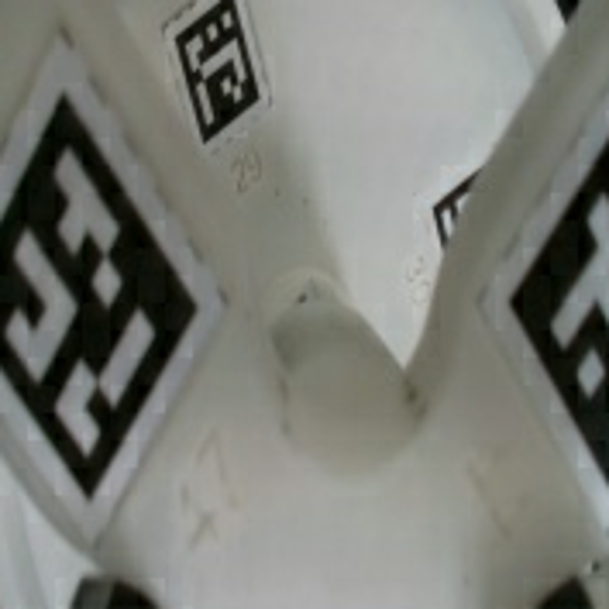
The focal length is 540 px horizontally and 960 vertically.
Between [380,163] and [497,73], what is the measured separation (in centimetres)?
3.3

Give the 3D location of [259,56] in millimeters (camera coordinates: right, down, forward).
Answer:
(-11, -35, 137)

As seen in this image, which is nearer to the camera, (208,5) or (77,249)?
(77,249)

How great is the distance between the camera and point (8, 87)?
4.7cm

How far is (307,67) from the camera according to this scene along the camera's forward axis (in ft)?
0.453

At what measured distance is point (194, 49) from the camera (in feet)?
0.445

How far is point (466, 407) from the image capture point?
5.6 centimetres

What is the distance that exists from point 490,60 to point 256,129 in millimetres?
61

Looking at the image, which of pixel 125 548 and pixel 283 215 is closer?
pixel 125 548

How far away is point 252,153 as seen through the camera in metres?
0.138

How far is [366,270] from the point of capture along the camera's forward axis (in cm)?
14.3

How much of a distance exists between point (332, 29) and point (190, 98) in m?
0.037

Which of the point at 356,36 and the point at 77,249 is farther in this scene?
the point at 356,36

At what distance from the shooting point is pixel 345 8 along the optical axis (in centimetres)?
13.8

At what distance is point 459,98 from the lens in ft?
0.462

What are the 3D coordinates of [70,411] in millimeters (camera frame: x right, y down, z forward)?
(-23, 6, 53)

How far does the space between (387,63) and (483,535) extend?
9.4 centimetres

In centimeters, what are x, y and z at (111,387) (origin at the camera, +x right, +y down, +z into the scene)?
(-1.9, 0.5, 5.3)

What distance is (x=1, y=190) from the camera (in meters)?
0.049

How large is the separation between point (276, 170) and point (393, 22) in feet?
0.119
